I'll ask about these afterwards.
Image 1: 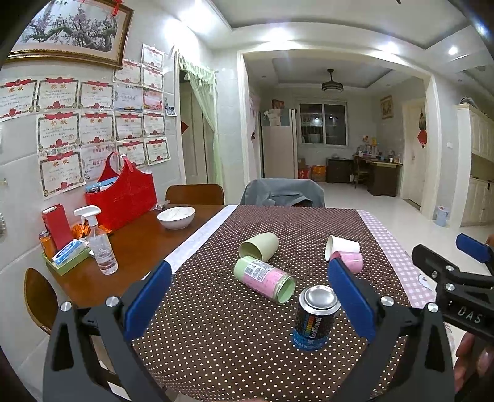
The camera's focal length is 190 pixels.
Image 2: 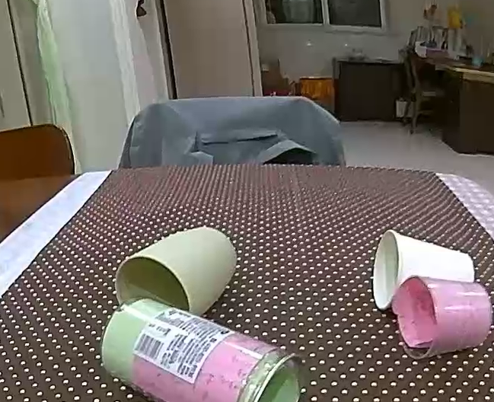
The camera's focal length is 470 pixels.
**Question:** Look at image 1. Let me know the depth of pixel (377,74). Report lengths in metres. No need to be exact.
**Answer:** 2.5

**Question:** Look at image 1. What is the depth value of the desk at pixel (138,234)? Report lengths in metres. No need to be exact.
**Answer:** 0.7

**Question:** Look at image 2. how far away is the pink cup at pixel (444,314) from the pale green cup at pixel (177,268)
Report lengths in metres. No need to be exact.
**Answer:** 0.2

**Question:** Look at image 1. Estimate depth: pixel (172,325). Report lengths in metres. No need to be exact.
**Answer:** 0.3

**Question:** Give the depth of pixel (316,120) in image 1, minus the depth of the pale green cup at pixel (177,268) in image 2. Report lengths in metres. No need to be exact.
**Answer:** 4.1

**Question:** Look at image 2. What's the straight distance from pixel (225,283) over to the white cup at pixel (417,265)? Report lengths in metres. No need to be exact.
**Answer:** 0.2

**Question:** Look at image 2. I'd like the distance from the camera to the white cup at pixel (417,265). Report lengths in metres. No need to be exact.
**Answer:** 0.4

